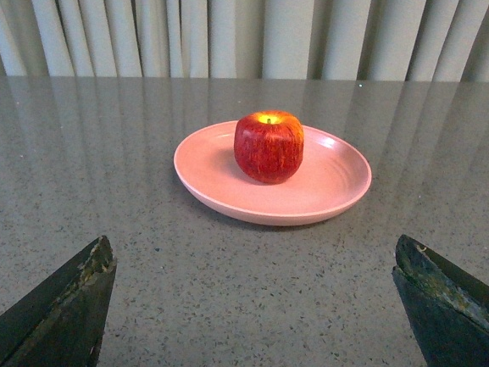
Best lateral move for the gripper to clear the plate at (331, 180): left.
The gripper backs away from the apple by moving to the left.
